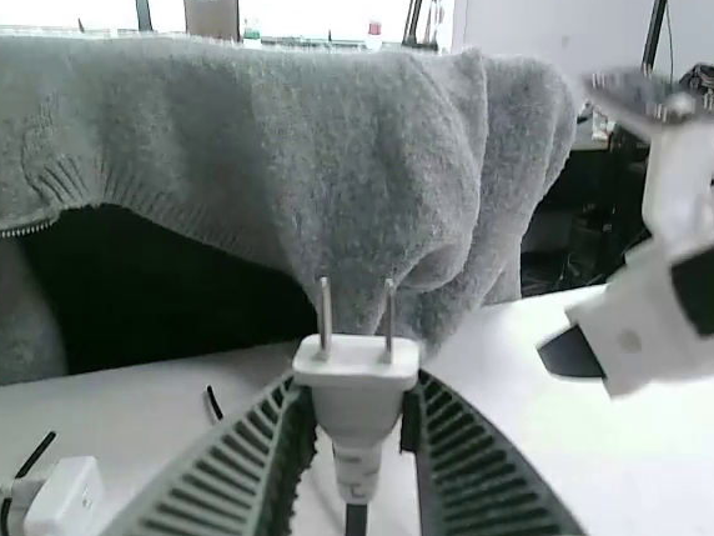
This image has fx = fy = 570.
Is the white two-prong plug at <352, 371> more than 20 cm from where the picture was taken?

No

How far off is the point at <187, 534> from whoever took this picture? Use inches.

3.2 in

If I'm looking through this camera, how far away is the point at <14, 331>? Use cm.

40.8 cm

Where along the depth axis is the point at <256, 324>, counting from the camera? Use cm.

46.0 cm

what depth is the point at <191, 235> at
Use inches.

16.4 in

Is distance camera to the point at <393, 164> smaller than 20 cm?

No

